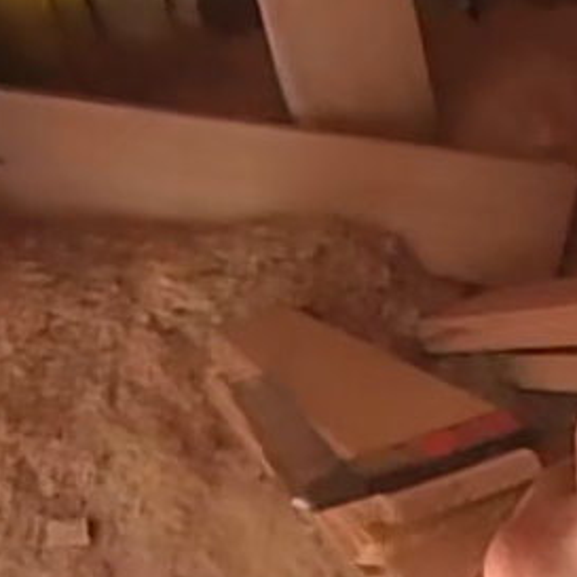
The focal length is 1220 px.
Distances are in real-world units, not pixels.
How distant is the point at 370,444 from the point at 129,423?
454mm

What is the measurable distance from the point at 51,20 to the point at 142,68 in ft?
0.441

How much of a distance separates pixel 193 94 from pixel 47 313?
0.376 metres

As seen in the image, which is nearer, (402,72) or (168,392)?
(168,392)

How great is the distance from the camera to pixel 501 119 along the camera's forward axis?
1.379 metres

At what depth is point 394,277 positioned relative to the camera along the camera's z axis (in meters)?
1.226

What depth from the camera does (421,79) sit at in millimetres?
1343

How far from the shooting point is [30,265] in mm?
1152

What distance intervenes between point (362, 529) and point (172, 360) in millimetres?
584

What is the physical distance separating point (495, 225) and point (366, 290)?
0.151 meters

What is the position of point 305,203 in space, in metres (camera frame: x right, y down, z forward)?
(0.017, -0.086, 1.238)

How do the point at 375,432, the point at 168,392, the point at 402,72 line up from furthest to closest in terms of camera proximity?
the point at 402,72 > the point at 168,392 > the point at 375,432

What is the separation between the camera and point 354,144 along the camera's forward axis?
3.939ft

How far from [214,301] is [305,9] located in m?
0.321

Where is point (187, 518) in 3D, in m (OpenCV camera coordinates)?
(-0.096, 0.217, 1.178)

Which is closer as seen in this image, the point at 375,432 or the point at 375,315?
the point at 375,432

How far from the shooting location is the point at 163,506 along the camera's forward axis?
1175mm

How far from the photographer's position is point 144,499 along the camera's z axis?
117.2 cm

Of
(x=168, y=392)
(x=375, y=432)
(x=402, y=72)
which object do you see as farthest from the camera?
(x=402, y=72)

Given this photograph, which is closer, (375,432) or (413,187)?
(375,432)

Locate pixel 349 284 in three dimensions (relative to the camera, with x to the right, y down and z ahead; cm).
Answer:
(6.1, -0.5, 121.4)

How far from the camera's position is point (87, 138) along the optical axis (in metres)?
1.191

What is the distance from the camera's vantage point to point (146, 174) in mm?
1218
